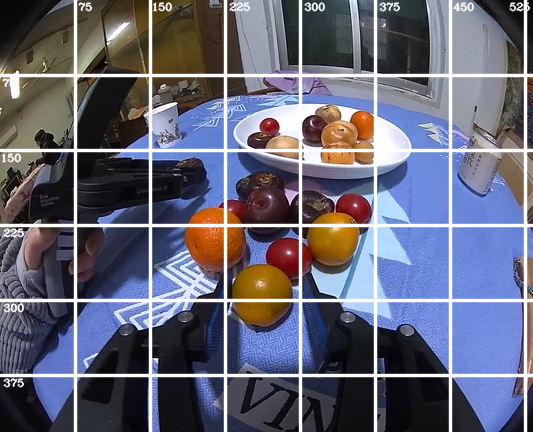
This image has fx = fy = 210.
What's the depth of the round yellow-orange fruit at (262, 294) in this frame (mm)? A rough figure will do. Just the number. 108
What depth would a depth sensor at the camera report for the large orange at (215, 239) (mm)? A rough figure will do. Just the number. 129
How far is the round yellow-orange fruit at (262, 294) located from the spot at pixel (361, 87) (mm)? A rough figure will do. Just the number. 1430
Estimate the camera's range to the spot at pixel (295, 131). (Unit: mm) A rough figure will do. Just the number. 312
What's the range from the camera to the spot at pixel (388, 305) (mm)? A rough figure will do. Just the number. 119
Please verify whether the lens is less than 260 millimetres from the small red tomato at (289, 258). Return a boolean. True
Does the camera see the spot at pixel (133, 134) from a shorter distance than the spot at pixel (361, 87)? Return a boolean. False
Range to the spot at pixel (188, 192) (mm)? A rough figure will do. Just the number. 236
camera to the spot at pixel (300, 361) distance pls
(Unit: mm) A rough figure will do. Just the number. 104
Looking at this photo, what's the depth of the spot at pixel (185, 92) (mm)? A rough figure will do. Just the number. 1287
